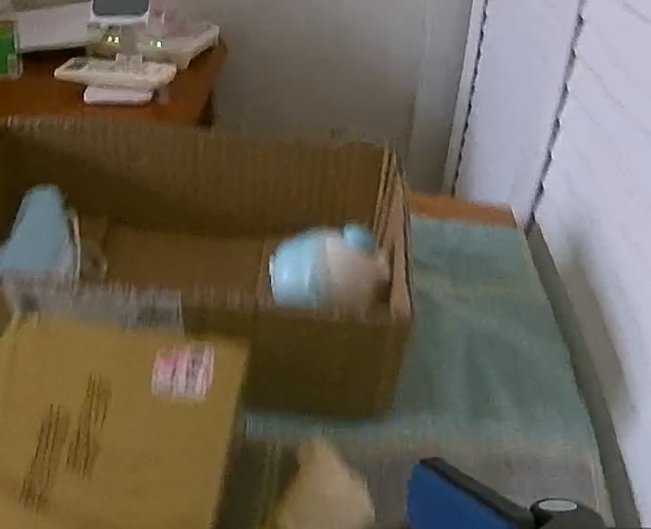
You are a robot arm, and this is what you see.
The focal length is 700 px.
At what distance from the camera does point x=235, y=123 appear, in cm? 101.8 centimeters from the camera.
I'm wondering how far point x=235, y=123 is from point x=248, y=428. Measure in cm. Straight line: 78.0 centimeters.
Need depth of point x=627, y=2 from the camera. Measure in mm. Close to 352 millimeters.
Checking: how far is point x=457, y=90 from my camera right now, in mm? It's roughly 959 millimeters from the lens.
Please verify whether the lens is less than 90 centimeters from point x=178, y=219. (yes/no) Yes
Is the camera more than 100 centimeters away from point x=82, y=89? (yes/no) No
